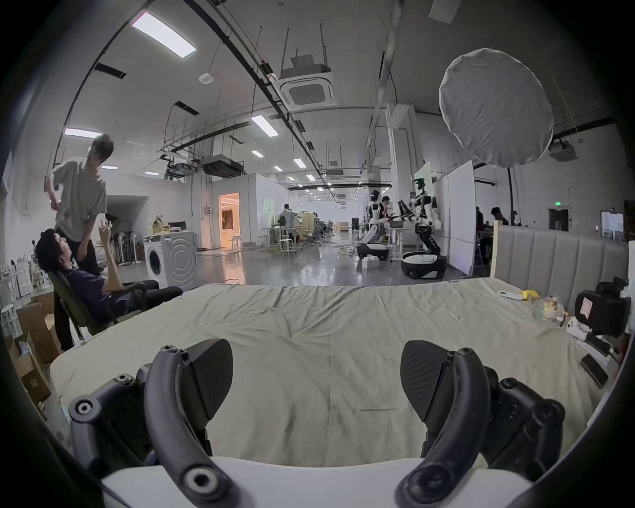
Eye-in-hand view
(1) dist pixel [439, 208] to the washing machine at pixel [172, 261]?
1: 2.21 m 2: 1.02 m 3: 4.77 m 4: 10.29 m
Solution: 3
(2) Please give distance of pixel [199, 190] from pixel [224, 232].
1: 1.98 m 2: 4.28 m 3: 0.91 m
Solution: 1
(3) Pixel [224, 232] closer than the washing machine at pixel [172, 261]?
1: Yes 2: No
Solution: 2
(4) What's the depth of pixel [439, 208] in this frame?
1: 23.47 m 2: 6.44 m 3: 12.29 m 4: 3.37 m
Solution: 4
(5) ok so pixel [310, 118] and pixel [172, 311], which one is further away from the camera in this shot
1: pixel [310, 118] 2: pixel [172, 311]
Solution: 1
